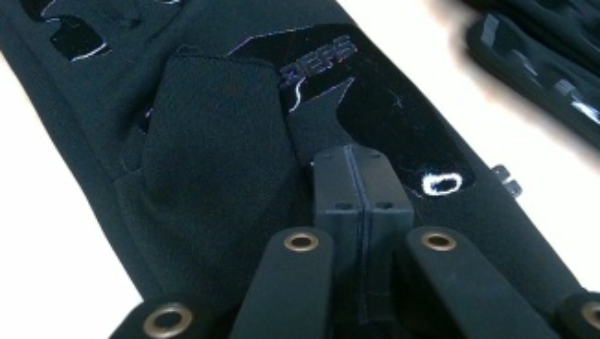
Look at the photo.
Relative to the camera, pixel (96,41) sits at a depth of 4.7 inches.
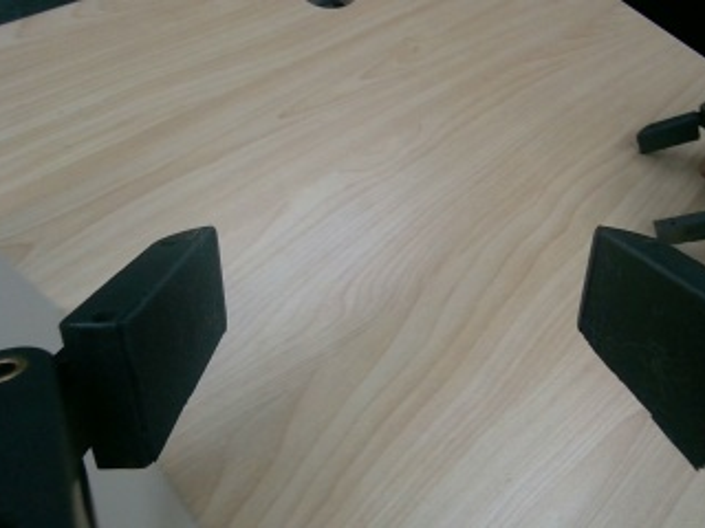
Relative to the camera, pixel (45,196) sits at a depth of 11.5 inches.
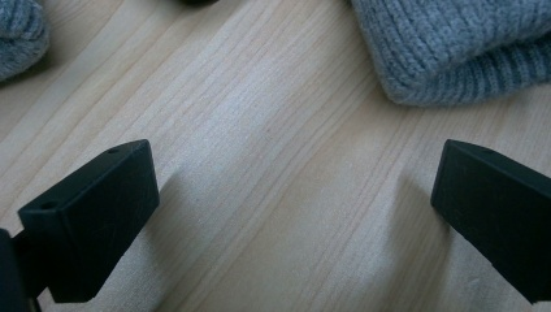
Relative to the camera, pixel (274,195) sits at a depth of 3.8 inches.
